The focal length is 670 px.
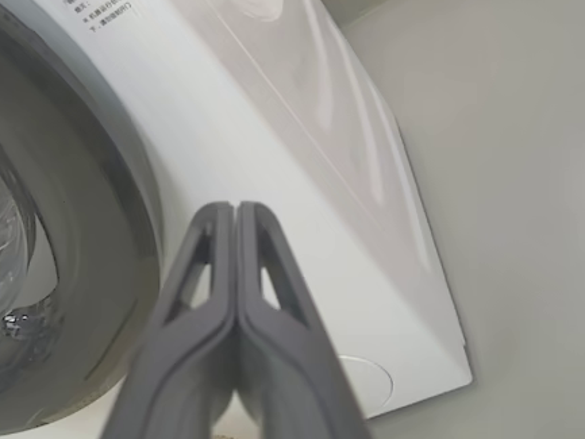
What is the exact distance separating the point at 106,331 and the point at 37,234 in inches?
3.14

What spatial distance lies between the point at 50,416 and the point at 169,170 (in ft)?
0.78

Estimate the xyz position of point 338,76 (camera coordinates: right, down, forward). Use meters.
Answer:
(0.042, -0.138, 0.636)

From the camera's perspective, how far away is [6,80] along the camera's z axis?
1.074 ft

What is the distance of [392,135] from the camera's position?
2.482 feet

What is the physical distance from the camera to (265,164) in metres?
0.41

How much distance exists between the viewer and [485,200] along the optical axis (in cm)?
72.6

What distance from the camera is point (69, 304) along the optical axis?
44.1cm

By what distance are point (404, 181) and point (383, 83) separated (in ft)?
1.03

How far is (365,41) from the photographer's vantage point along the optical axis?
42.15 inches

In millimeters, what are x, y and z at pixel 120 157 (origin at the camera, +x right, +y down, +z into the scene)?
(-97, -34, 362)

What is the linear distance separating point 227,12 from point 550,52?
1.760 ft

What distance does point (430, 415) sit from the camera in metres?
0.61

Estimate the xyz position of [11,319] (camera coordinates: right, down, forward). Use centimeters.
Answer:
(-20.8, 7.4, 48.2)

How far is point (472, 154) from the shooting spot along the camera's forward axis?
77.8 centimetres

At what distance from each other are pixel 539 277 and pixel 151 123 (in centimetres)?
40.3

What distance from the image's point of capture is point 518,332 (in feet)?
2.00

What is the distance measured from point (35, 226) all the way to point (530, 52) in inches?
25.66
